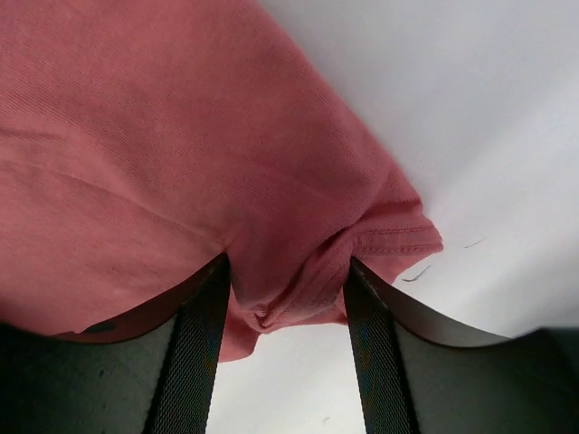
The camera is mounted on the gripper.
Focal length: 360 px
Is the camera closer to point [260, 138] than to point [487, 186]?
=> yes
the depth at point [209, 349]? Tell me briefly.
=> The distance from the camera to point [209, 349] is 112 mm.
Would you say point [370, 30] or point [511, 305] is farther from the camera? Tell me briefly.
=> Of point [370, 30] and point [511, 305], the one with the larger depth is point [511, 305].
the depth at point [208, 289]? Tell me briefly.
=> The camera sees point [208, 289] at a depth of 110 mm.
Where along the depth axis is point [189, 84], counting from the camera? Tell me briefly.
=> Measured from the camera, point [189, 84] is 111 mm away.
Report the point-to-point distance between point [370, 30] and point [209, 349]. Tell me briefly.
=> A straight line from point [370, 30] to point [209, 349] would be 115 mm long.
